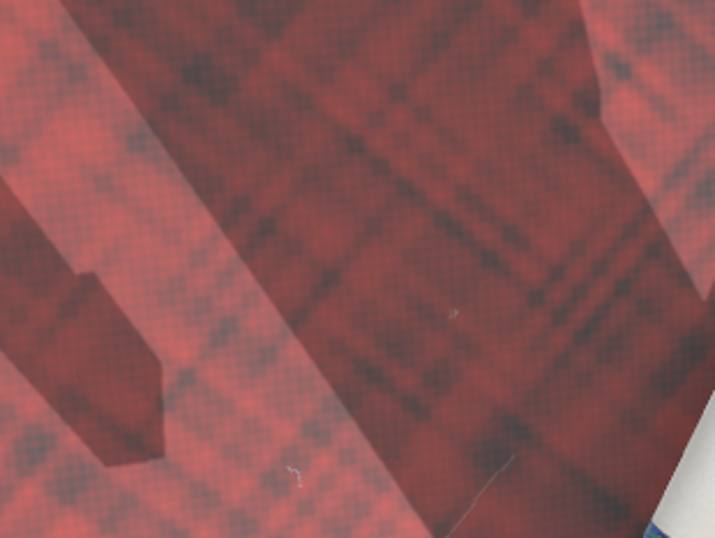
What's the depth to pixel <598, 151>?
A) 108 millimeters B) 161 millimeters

B) 161 millimeters

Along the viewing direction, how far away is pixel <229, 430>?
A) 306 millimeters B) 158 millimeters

B) 158 millimeters

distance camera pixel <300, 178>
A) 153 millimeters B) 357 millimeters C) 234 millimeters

A) 153 millimeters

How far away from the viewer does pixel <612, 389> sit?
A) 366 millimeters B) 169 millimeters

B) 169 millimeters

